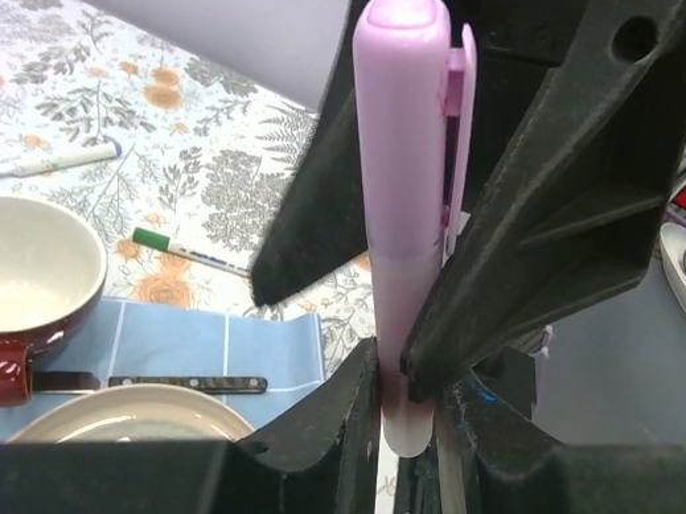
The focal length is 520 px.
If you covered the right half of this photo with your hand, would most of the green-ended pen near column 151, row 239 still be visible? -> yes
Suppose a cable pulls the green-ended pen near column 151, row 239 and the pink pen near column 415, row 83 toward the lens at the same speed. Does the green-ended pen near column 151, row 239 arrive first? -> no
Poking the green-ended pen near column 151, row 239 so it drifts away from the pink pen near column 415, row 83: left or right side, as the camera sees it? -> right
